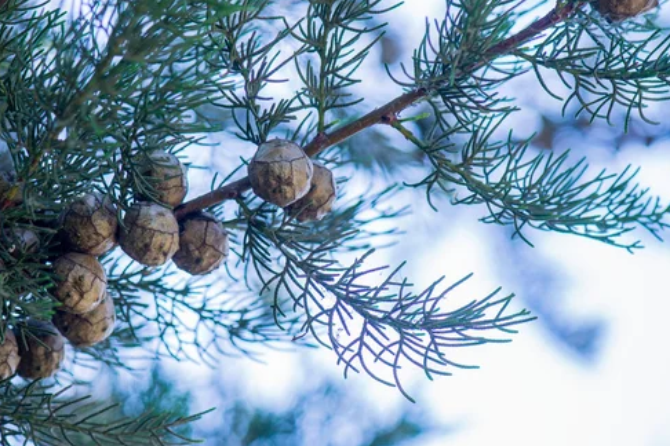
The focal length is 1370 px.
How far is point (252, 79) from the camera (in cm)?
63.4
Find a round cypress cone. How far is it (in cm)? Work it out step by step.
Position in the image: (280, 172)
Endpoints: (273, 139), (288, 204)
Size in the image = √((288 - 273)² + (204 - 139)²) = 67 px
Actual size ≈ 2.9 cm
Depth = focal length · actual size / size in the image = 1370 · 2.9 / 67 = 59.3 cm
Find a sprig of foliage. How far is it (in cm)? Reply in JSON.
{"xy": [53, 426], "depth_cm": 63.0}
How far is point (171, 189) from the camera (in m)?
0.612
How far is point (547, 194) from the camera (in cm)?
64.6
